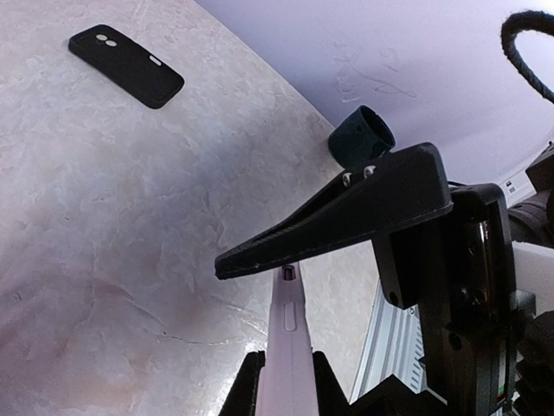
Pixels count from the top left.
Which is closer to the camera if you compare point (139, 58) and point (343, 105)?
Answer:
Point (139, 58)
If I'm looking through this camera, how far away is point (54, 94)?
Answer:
25.1 cm
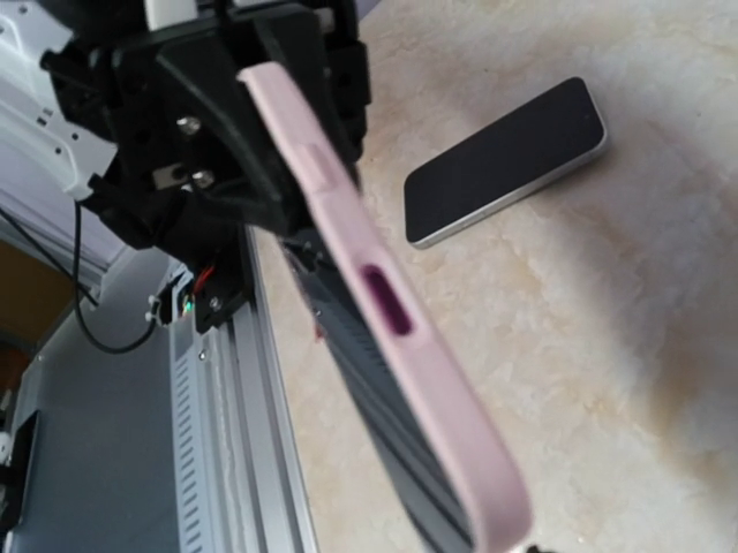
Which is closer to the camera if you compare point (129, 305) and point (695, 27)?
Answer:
Point (695, 27)
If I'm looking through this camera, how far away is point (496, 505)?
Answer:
9.6 cm
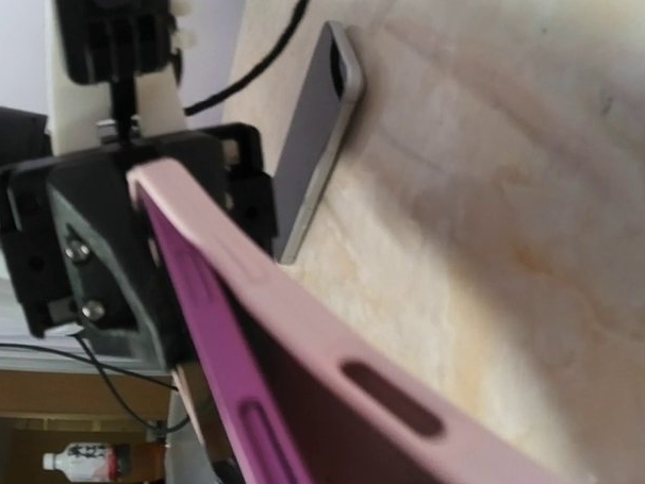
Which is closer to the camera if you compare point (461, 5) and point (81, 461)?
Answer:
Point (461, 5)
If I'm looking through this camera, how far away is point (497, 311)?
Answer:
16.0 cm
